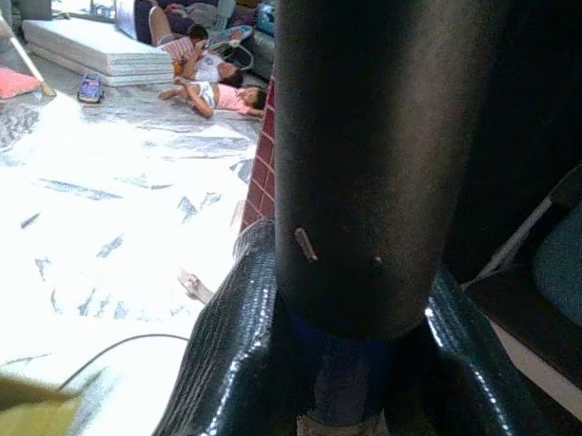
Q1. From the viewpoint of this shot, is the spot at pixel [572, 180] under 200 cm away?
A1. Yes.

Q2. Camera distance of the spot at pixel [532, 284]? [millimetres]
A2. Approx. 865 mm.

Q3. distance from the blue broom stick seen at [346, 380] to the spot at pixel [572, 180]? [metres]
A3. Approx. 0.992 m.

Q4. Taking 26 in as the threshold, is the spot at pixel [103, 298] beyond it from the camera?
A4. Yes.

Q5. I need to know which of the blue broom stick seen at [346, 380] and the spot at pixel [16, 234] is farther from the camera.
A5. The spot at pixel [16, 234].

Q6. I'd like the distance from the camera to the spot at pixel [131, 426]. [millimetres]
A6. Approx. 809 mm.

